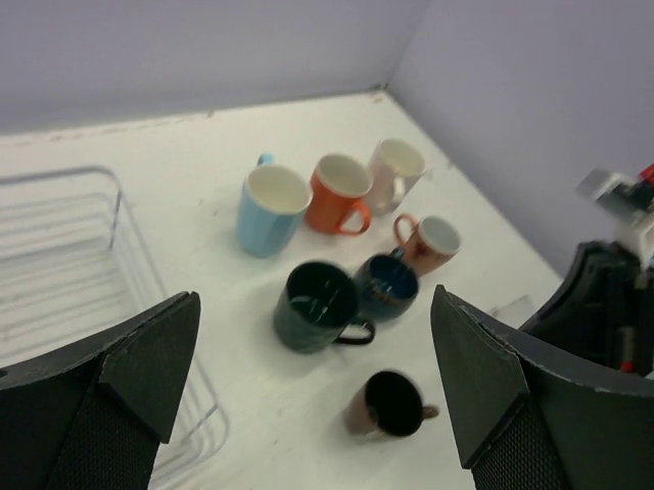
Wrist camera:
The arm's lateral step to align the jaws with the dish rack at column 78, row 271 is 0.282 m left.
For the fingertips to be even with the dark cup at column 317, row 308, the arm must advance 0.206 m.
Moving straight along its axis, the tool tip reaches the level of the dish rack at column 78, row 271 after 0.202 m.
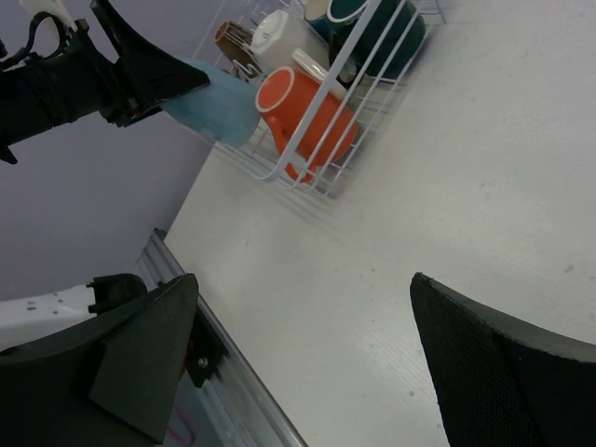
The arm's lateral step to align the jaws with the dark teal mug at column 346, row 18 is 0.044 m right.
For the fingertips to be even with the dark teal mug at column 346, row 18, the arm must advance 0.329 m.
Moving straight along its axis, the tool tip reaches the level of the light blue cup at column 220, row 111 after 0.292 m.
